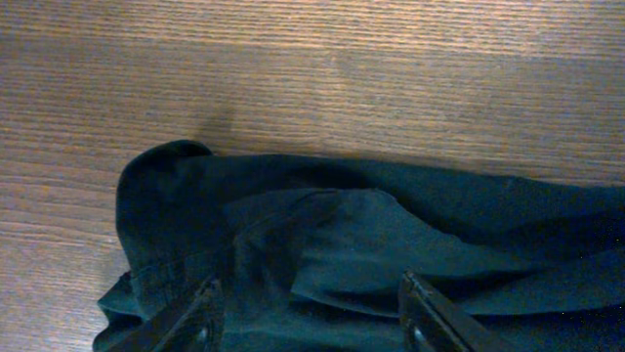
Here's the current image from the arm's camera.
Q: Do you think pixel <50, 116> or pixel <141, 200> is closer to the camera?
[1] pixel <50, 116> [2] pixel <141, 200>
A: [2] pixel <141, 200>
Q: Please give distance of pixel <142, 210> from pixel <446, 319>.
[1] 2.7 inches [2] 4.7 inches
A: [2] 4.7 inches
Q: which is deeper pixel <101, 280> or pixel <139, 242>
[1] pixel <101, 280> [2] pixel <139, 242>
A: [1] pixel <101, 280>
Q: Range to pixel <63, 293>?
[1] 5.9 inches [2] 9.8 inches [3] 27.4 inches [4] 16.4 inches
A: [1] 5.9 inches
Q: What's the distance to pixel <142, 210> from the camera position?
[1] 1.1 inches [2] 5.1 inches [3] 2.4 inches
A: [2] 5.1 inches
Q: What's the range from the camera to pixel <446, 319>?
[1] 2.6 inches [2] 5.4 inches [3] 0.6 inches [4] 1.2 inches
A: [1] 2.6 inches
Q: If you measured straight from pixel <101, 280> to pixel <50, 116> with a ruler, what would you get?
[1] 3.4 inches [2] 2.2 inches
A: [1] 3.4 inches
